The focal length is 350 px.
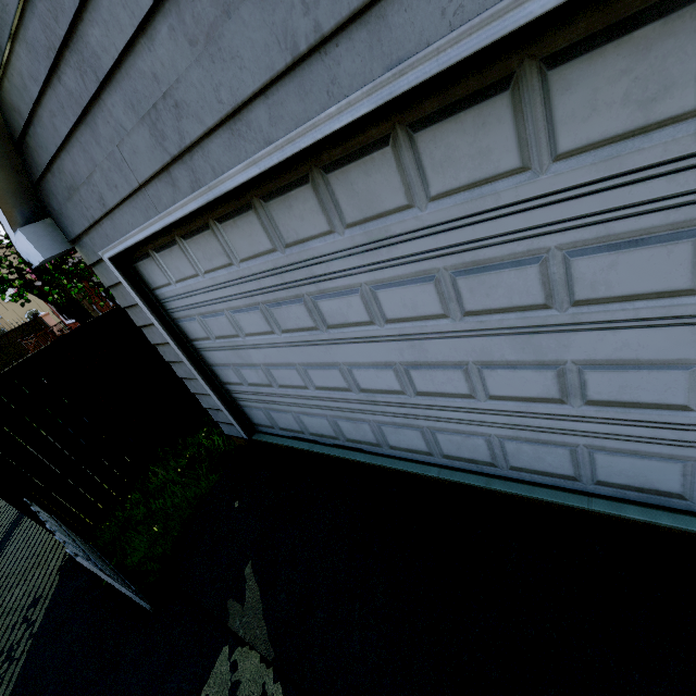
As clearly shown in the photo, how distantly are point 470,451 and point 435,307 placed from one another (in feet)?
4.11

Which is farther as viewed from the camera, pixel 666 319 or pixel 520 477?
pixel 520 477

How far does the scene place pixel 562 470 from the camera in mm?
2236

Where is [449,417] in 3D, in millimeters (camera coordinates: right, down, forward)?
(718, 488, 2457)

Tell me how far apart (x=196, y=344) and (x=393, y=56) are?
3242mm

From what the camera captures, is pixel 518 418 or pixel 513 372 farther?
pixel 518 418

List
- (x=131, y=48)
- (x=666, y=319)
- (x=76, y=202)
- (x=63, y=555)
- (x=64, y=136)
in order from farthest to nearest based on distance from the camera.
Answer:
(x=63, y=555) > (x=76, y=202) > (x=64, y=136) > (x=131, y=48) > (x=666, y=319)

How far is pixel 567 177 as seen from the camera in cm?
131

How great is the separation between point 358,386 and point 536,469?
136 cm

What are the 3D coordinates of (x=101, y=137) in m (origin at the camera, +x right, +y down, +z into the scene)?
(-1.61, -1.38, 2.28)

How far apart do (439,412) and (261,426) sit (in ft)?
8.29

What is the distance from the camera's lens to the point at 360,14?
1210 mm

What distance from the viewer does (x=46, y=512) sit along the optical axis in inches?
174

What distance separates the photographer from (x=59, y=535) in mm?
3582

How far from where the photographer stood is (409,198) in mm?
1646

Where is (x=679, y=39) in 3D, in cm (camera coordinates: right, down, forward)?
(94, -88, 99)

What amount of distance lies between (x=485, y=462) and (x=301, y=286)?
72.8 inches

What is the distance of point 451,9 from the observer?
1082 mm

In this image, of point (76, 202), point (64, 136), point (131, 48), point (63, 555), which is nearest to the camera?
point (131, 48)

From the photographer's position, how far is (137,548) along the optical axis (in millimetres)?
4188

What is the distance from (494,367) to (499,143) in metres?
1.15

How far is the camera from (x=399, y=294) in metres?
2.01

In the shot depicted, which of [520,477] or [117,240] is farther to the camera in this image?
[117,240]
